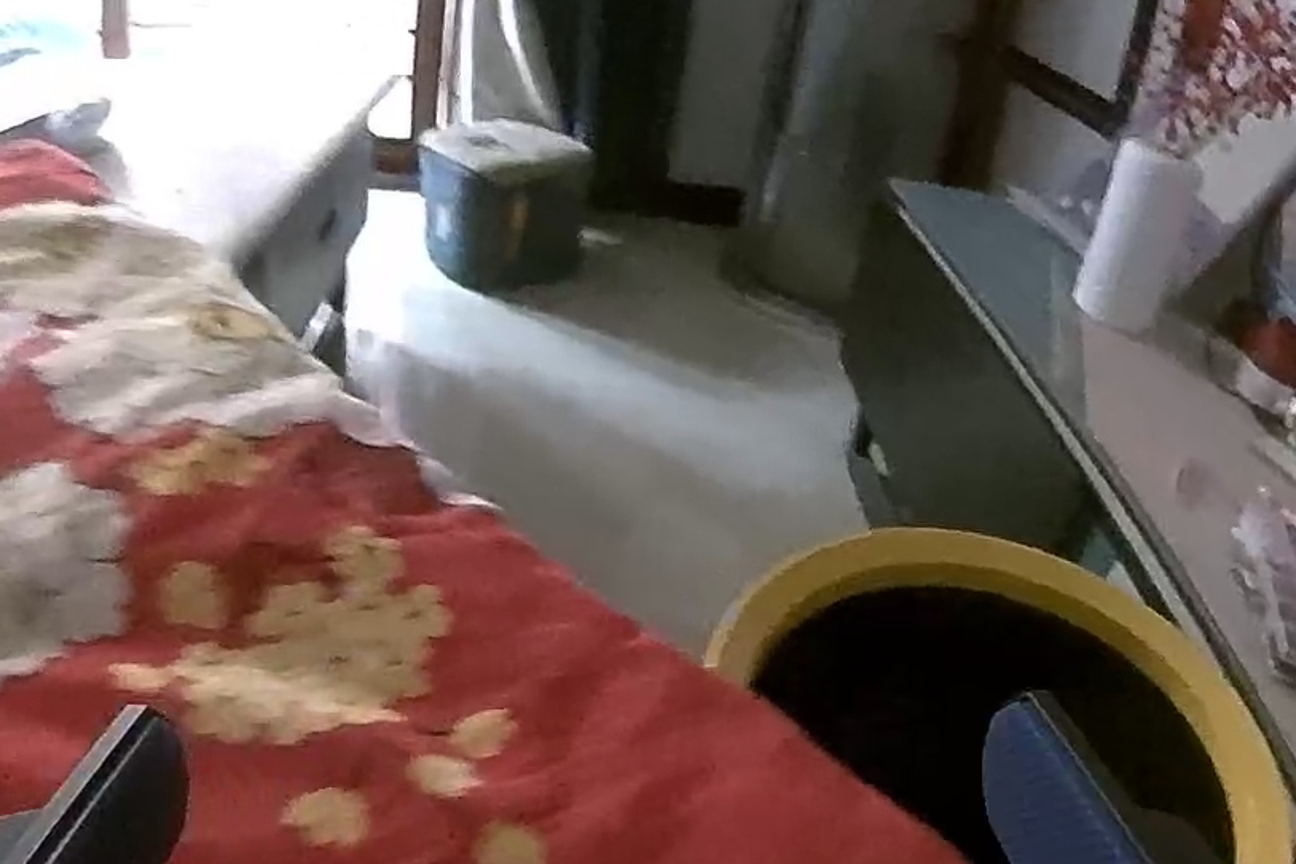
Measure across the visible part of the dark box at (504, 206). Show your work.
Actual size ≈ 30.2 cm
Edge pixels: (424, 214), (586, 198)
Apparent size = √((586 − 424)² + (214 − 198)²) = 163 px
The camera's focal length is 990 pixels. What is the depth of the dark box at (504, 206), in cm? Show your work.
Depth = focal length × actual size / apparent size = 990 × 30.2 / 163 = 183.4 cm
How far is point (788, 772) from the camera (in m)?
0.256
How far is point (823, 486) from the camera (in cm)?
139.0
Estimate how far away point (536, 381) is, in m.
1.562
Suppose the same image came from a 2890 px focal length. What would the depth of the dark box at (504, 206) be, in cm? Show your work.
Depth = focal length × actual size / apparent size = 2890 × 30.2 / 163 = 535.4 cm
